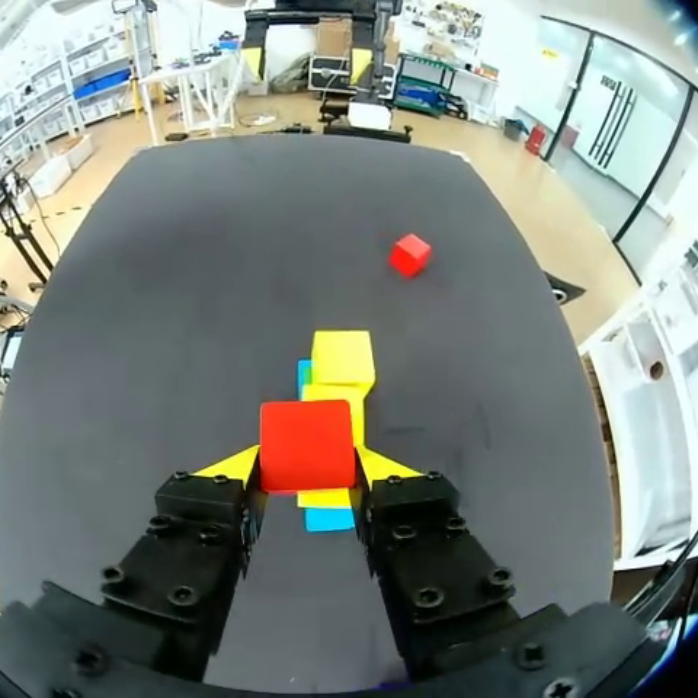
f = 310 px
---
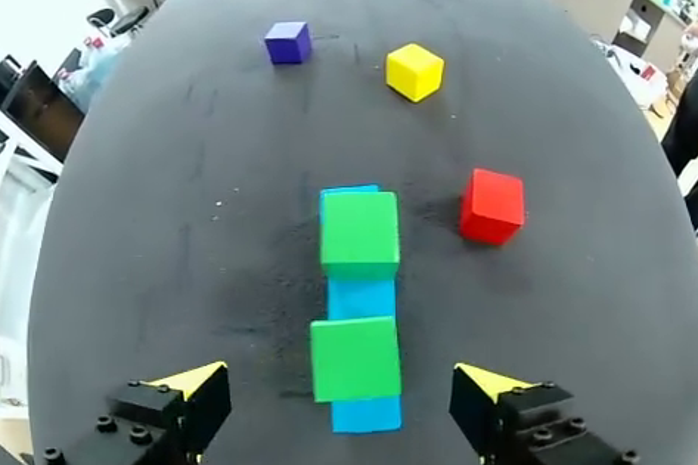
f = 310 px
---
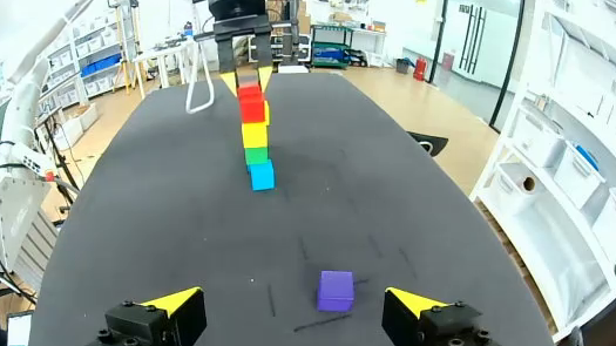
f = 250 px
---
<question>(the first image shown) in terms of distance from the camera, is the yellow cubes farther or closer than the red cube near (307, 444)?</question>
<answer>farther</answer>
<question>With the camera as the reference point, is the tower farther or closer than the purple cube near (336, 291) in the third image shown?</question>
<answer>farther</answer>
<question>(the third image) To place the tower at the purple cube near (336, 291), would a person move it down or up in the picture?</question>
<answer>down</answer>
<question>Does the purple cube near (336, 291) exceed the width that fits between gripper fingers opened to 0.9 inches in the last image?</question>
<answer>yes</answer>
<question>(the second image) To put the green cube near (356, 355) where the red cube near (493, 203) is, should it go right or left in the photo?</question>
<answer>right</answer>
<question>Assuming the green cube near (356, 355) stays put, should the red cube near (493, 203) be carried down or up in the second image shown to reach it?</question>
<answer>down</answer>
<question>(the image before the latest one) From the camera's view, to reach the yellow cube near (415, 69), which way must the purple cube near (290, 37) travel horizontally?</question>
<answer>right</answer>
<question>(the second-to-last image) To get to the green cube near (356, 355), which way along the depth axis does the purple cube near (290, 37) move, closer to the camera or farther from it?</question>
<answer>closer</answer>
